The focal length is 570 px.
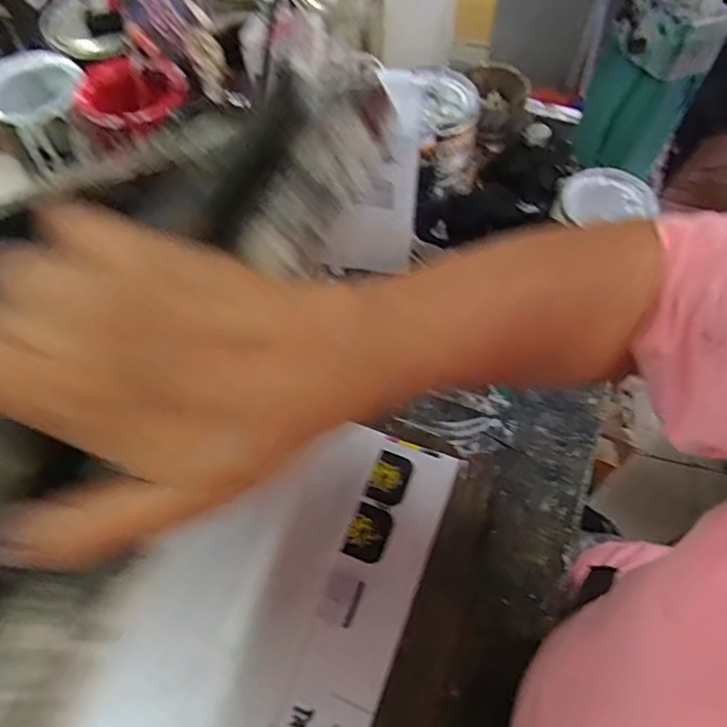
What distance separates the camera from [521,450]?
0.542 meters

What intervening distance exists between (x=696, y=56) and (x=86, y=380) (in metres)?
0.632

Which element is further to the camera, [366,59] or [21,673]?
[366,59]

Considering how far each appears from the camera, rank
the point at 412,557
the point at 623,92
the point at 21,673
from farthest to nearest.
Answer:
1. the point at 623,92
2. the point at 412,557
3. the point at 21,673

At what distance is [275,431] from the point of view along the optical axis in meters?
0.199

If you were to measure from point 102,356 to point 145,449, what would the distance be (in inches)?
1.26

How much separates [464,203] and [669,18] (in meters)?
0.247

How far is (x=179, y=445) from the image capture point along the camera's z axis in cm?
18.5

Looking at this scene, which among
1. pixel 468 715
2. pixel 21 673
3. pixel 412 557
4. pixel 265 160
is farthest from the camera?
pixel 412 557

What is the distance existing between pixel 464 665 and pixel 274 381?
0.366 metres

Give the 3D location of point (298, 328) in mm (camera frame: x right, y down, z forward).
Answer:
(-23, -12, 201)

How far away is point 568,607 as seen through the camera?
1.538ft

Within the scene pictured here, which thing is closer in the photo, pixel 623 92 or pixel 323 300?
pixel 323 300

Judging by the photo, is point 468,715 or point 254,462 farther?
point 468,715

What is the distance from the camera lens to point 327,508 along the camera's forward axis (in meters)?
0.507

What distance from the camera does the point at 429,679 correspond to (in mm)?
451

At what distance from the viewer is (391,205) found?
525mm

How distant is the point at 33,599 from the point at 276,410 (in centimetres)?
9.7

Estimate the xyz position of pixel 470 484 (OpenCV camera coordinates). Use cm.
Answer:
(9.8, 11.1, 52.7)

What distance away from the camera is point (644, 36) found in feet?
1.866

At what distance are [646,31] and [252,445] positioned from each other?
23.49 inches

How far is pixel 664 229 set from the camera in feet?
1.001

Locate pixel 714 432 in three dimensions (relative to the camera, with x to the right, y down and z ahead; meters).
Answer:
(0.166, 0.033, 0.274)
